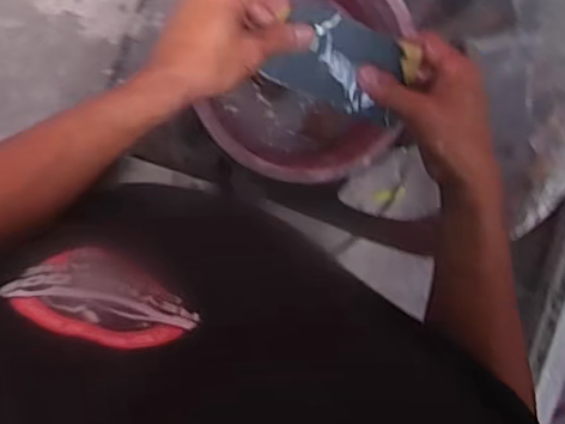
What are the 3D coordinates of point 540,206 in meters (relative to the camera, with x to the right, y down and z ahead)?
(0.267, -0.006, 0.708)

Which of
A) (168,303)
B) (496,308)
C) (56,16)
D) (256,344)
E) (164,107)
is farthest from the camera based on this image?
(56,16)

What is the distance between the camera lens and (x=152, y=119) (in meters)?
0.464

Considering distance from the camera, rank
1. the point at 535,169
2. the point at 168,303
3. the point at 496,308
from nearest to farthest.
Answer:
the point at 168,303
the point at 496,308
the point at 535,169

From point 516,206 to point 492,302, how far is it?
9.56 inches

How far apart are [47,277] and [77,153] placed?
152 mm

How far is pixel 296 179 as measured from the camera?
0.810 m

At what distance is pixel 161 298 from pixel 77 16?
48.12 inches

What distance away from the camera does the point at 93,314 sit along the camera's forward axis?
28.5cm

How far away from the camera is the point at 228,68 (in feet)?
1.604

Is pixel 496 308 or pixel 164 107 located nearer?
pixel 164 107

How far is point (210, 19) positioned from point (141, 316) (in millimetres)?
255

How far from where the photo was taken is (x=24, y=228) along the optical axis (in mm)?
431

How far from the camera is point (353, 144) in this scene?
0.857m

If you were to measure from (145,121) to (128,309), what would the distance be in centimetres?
19.5

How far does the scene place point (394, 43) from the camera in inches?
20.18

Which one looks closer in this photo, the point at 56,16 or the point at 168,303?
the point at 168,303

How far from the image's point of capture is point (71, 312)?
11.12 inches

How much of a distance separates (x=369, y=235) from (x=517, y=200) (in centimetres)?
20.3

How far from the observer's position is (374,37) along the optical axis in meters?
0.506

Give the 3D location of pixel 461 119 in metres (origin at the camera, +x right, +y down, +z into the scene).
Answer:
(0.134, -0.069, 0.510)

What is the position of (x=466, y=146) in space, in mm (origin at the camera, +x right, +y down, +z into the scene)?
(138, -49, 512)

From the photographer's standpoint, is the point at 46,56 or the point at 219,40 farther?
the point at 46,56
